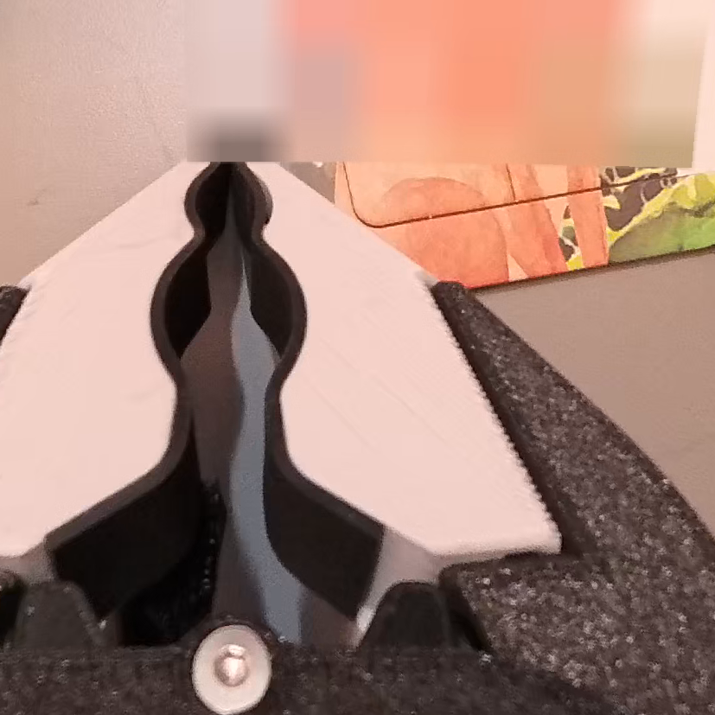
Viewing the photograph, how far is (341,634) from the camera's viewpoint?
0.477 ft

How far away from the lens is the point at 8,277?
5.56 inches

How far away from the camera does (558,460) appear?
80 millimetres

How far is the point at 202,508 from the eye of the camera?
0.470 ft

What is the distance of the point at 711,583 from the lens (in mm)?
73

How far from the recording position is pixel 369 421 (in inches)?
3.16

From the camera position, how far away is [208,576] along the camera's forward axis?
143 mm

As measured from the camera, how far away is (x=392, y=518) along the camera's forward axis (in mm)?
72
